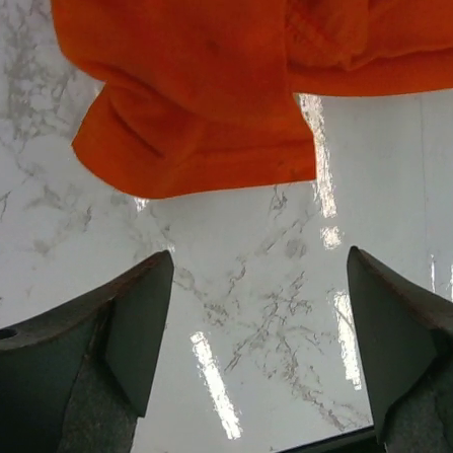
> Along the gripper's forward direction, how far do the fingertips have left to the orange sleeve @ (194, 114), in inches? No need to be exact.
Roughly 2 in.
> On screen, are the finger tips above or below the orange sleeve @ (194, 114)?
The finger tips appear below the orange sleeve @ (194, 114) in the image.
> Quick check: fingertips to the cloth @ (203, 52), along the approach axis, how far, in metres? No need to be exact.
Roughly 0.07 m ahead of the tips.
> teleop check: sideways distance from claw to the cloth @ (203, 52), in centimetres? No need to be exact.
Best guess: 2 cm to the left.
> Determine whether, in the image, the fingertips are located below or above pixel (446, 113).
The fingertips appear below pixel (446, 113) in the image.
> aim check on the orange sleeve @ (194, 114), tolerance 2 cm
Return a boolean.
False
